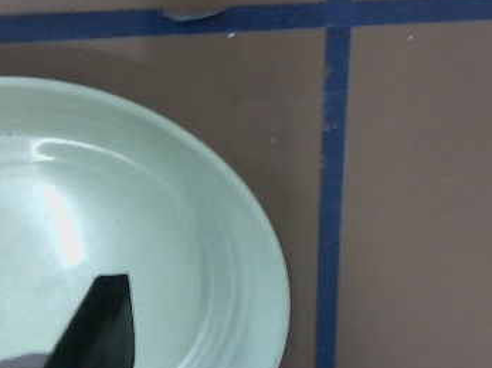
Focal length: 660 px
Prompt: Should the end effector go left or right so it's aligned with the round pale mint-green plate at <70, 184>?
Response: Left!

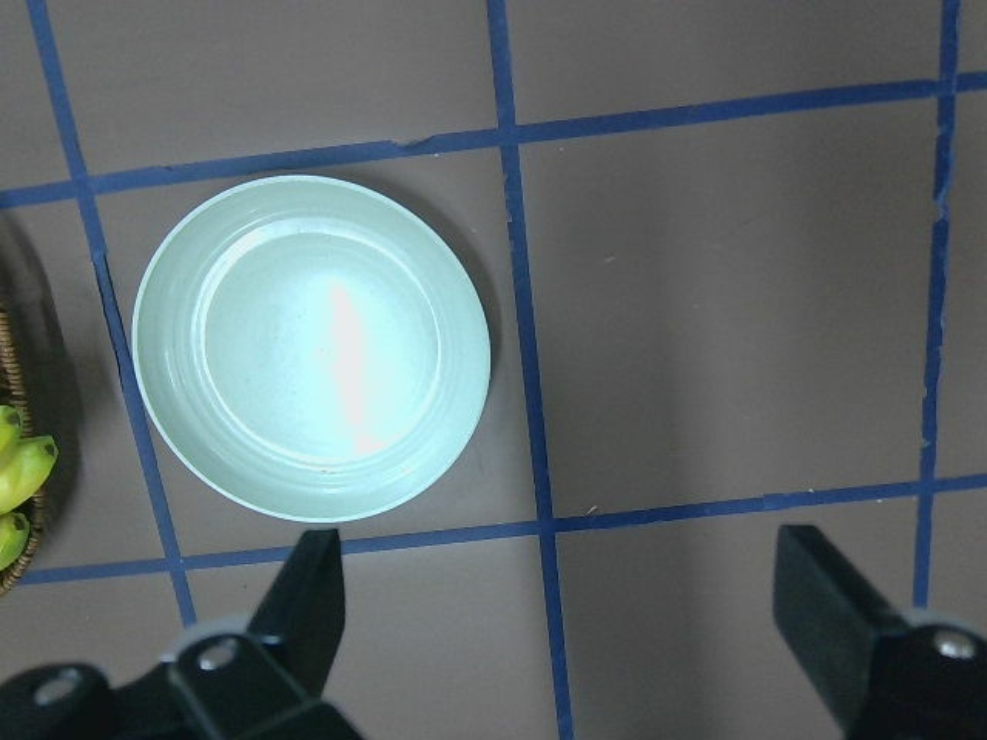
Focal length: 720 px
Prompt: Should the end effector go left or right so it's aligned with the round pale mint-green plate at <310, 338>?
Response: Left!

